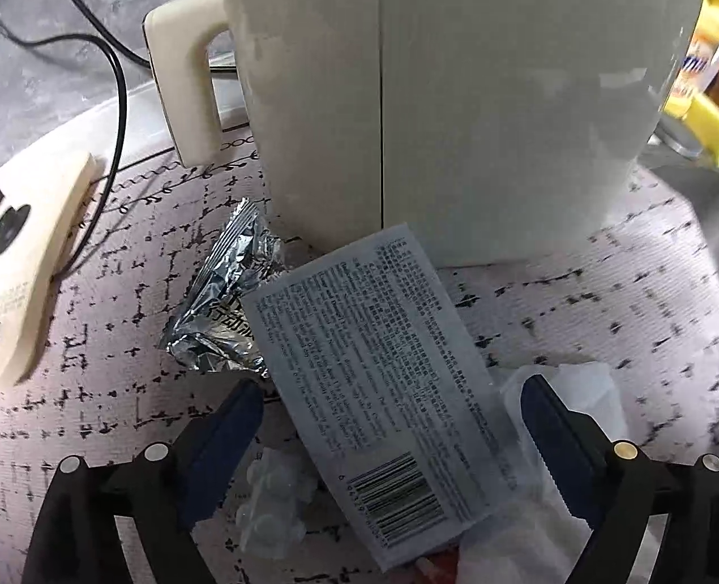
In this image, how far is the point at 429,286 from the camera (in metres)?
0.108

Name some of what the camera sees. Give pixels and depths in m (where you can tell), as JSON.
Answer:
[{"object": "flat printed packet", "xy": [373, 376]}, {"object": "patterned counter mat", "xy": [107, 410], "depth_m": 0.141}]

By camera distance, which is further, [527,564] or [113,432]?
[113,432]

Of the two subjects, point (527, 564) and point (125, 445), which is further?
point (125, 445)

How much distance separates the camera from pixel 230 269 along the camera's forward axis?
14.5cm

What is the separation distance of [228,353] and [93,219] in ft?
0.497

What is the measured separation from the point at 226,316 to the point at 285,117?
8.3cm

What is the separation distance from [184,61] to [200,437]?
174 mm

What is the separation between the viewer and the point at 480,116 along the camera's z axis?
90 millimetres

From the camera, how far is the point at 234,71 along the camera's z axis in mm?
245

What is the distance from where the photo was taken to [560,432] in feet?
0.251

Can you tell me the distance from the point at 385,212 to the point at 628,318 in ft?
0.460

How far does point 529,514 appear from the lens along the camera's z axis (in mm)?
101

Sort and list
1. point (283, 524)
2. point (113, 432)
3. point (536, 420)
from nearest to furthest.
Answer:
point (536, 420) → point (283, 524) → point (113, 432)

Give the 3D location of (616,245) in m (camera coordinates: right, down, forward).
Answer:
(0.152, -0.028, 0.165)

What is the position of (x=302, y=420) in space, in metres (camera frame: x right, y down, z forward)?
(-0.017, 0.037, 0.096)

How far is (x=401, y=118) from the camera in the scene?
0.093 m

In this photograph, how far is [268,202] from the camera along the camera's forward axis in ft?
0.656
